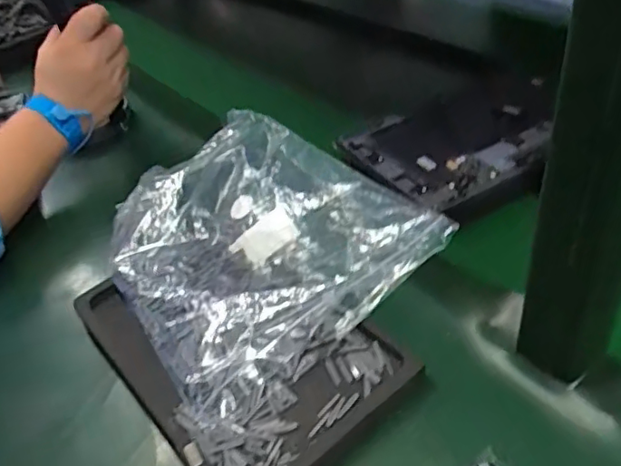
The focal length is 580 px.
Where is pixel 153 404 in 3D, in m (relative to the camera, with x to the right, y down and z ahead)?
(-0.106, 0.116, 0.394)

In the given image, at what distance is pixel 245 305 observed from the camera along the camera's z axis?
42.7 centimetres

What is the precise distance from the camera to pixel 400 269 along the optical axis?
42.2 cm

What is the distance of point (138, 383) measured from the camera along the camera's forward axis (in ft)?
1.345

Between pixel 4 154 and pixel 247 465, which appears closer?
pixel 247 465

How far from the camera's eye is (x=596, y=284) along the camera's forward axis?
0.335 meters

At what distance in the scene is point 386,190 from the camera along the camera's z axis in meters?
0.486

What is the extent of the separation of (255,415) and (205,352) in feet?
0.190

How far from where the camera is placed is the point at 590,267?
32.9cm

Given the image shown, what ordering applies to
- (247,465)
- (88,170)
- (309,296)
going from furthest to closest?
(88,170) > (309,296) > (247,465)

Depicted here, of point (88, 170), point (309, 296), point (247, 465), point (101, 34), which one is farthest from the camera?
point (88, 170)

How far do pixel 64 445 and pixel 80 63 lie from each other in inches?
15.54

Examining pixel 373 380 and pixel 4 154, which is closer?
pixel 373 380

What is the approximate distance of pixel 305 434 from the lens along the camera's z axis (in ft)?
1.192

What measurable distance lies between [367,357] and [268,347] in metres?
0.068

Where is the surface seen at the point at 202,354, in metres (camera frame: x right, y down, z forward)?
(-0.074, 0.084, 0.403)

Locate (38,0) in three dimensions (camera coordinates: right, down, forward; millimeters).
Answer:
(-475, -406, 1020)

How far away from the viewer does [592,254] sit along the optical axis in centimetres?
32.5

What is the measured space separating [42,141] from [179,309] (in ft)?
0.979

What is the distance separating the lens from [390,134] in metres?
0.612

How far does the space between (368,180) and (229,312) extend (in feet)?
0.542
